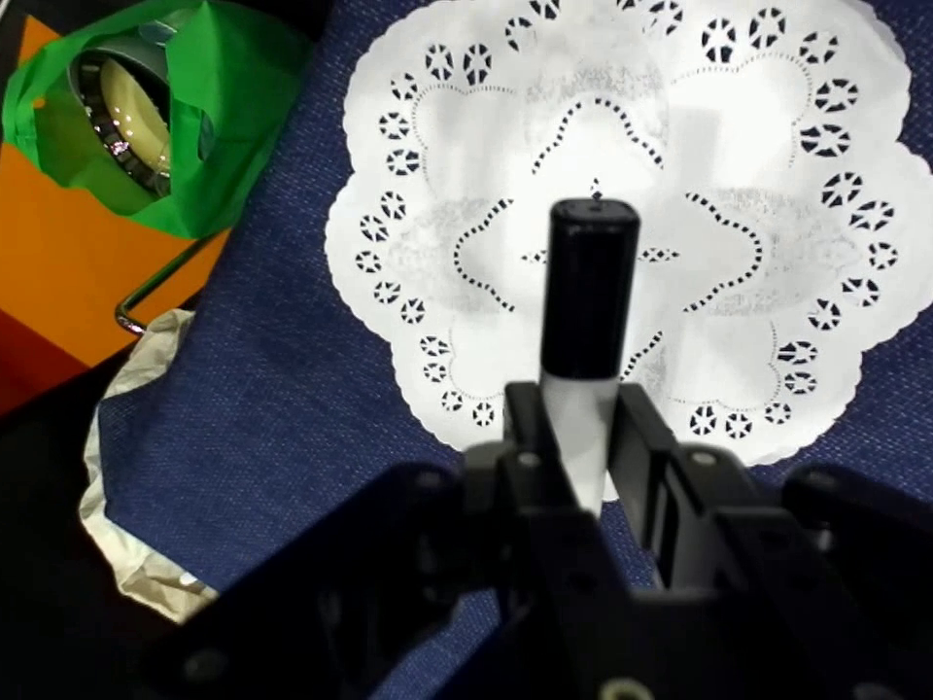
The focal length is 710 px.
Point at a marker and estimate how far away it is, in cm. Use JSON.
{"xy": [589, 291], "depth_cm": 15.8}
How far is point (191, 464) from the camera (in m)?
0.43
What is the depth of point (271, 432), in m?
0.40
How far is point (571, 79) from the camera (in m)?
0.27
